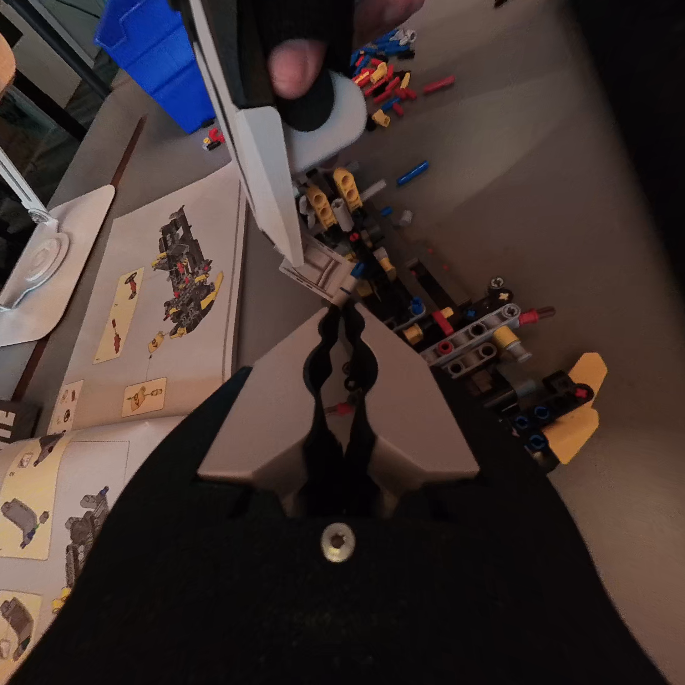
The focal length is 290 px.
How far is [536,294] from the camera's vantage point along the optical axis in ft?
0.491

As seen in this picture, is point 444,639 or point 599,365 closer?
point 444,639

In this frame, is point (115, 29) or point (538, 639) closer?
point (538, 639)

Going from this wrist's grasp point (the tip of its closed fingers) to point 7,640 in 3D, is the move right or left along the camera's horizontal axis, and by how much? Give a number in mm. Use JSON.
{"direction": "left", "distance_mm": 210}

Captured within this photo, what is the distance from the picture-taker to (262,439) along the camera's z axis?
7.2cm

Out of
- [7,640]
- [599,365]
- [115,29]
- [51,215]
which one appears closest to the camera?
[599,365]

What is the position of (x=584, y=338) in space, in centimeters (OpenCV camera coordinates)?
(11.4, -0.2, 13.5)

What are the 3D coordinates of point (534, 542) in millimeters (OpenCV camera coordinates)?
(36, 37, 53)

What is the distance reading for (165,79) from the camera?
30.8 centimetres

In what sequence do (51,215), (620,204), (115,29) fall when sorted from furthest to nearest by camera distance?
1. (51,215)
2. (115,29)
3. (620,204)

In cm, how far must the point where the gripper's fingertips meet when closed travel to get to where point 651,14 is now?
24.1

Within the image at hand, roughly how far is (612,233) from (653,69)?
0.296 feet

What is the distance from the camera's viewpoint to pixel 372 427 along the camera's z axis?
75mm

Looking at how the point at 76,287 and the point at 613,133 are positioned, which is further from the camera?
the point at 76,287

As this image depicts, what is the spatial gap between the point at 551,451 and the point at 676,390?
2.42 inches

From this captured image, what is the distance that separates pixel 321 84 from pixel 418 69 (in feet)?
0.679

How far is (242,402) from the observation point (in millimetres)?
83

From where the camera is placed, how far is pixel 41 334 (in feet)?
1.021

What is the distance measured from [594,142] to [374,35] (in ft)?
0.457

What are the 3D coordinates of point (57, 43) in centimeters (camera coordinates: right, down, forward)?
(-48.0, -50.3, 48.3)

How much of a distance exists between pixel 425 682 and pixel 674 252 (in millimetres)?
187

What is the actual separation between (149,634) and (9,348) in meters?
0.463

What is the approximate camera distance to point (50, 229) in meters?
0.399

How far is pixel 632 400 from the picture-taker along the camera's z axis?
121mm

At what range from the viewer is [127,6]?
0.352 meters

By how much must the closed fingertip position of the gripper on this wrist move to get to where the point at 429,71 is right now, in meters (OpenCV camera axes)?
(0.074, -0.214, 0.090)

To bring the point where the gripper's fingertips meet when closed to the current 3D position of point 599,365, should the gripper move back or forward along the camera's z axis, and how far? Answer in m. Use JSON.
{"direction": "back", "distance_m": 0.029}
